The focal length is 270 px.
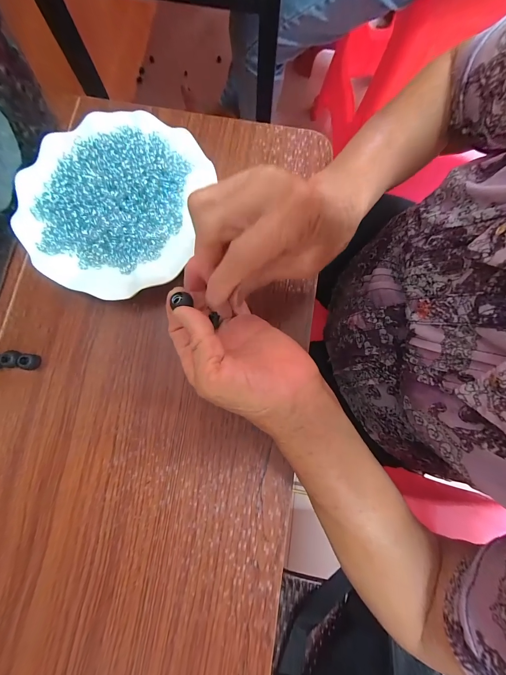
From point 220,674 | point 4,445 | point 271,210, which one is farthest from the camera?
point 4,445

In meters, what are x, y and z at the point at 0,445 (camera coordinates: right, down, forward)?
(-0.224, 0.096, 0.241)

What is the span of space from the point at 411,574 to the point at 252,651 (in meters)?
0.139

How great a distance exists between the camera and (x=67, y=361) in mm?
254

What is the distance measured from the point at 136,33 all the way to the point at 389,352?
1.327 m

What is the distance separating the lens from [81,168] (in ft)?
0.822

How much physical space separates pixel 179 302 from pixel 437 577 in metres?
0.265

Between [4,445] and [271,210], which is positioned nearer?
[271,210]

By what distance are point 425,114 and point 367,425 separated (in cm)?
30.9

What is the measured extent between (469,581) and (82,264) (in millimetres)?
377

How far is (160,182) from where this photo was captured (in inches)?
10.26

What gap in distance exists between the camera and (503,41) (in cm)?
18.5

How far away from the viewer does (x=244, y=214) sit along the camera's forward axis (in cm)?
15.8

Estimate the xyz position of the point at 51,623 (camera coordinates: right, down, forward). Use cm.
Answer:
(-16.3, 23.2, 22.0)

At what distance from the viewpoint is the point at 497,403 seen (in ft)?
0.496

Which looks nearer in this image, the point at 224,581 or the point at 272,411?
the point at 272,411

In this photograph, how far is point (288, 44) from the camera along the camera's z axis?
0.500 metres

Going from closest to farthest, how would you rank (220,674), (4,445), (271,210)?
(271,210)
(220,674)
(4,445)

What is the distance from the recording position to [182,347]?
209 millimetres

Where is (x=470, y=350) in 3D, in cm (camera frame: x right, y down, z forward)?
(14.6, 0.8, 18.2)

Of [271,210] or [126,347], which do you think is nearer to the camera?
[271,210]

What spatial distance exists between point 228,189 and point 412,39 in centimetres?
63.7

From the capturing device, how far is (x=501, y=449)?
6.05 inches
